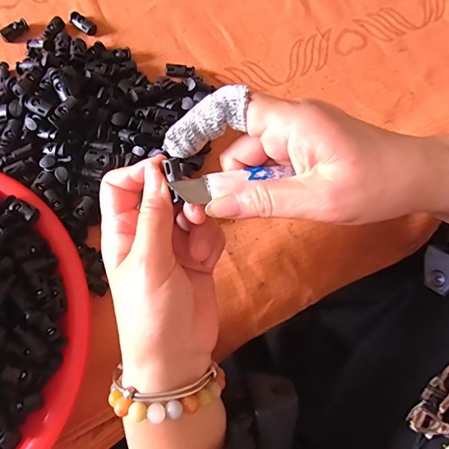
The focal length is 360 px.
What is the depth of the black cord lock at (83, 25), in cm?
35.2
